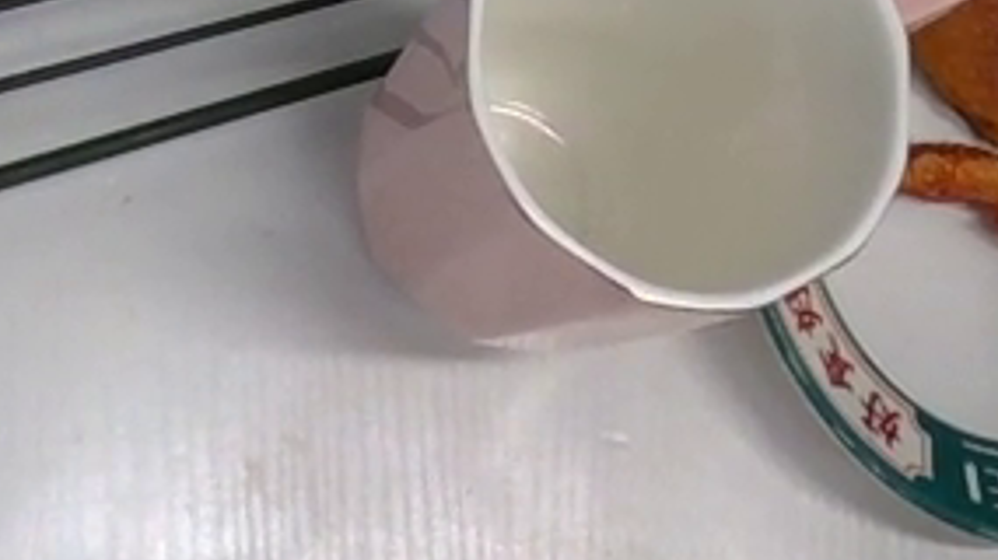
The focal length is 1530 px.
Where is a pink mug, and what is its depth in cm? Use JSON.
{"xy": [639, 117], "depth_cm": 32.2}
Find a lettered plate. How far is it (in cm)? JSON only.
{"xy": [915, 358], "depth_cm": 39.2}
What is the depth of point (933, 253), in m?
0.397
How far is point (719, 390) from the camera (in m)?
0.378
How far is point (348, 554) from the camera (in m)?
0.342
